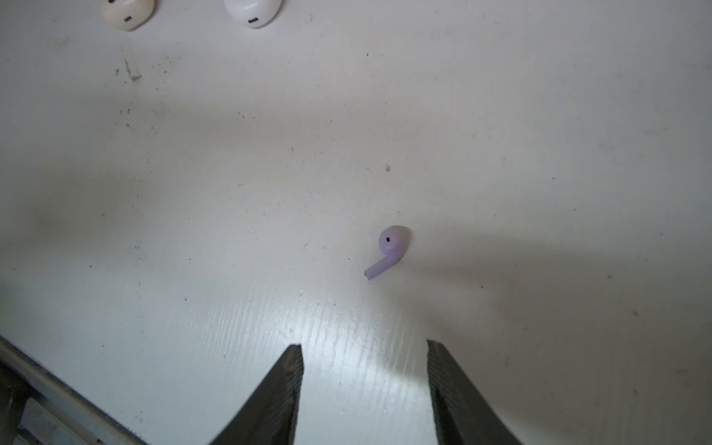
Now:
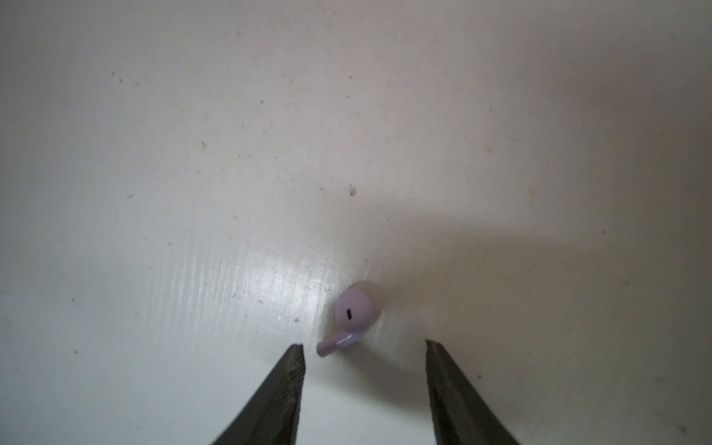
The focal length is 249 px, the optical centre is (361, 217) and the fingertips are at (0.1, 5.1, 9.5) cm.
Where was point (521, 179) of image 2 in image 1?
[496, 151]
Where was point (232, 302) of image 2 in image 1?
[304, 249]
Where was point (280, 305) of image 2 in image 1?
[338, 247]
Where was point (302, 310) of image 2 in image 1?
[354, 250]
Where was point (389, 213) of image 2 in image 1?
[412, 180]
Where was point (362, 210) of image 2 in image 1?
[395, 180]
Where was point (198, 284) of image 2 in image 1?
[282, 239]
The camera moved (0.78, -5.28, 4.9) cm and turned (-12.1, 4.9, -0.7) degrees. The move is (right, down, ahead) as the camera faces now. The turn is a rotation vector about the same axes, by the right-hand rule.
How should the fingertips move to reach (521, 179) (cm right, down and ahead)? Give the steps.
In image 1: (496, 151)
Lens distortion: small
With the camera's turn undone = (496, 151) rotated by (12.1, -4.9, 0.7) degrees = (480, 96)
Disparity in y = 96 - 179 = -83 px
Pixels from centre = 96 - 217 = -121 px
Depth = (focal length * move down - pixels from centre * move ahead) / disparity = (249 * (-5.28) - (-121) * 4.9) / (-83) = (-1314.72 - (-592.9)) / (-83) = -721.82 / (-83) = 8.7 cm
Right of the camera = (x - centre x) * depth / focal length = (521 - 361) * 8.7 / 249 = 5.6 cm
Down from the camera = (y - centre y) * depth / focal length = (179 - 217) * 8.7 / 249 = -1.3 cm
Offset = (right, down, depth) - fingertips = (5.6, -1.3, 8.7) - (0.1, 5.1, 9.5) = (5.5, -6.4, -0.8) cm
Between the fingers? no
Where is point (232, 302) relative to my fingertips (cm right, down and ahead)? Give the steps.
In image 1: (304, 249)
Lens distortion: small
With the camera's turn undone = (304, 249) rotated by (12.1, -4.9, 0.7) degrees = (281, 195)
Disparity in y = 195 - 302 = -107 px
Pixels from centre = 195 - 217 = -22 px
Depth = (focal length * move down - pixels from centre * move ahead) / disparity = (249 * (-5.28) - (-22) * 4.9) / (-107) = (-1314.72 - (-107.8)) / (-107) = -1206.92 / (-107) = 11.3 cm
Right of the camera ≈ -5.9 cm
Down from the camera ≈ 3.5 cm
Offset = (right, down, depth) - fingertips = (-5.9, 3.5, 11.3) - (0.1, 5.1, 9.5) = (-6.0, -1.6, 1.8) cm
Between the fingers? no
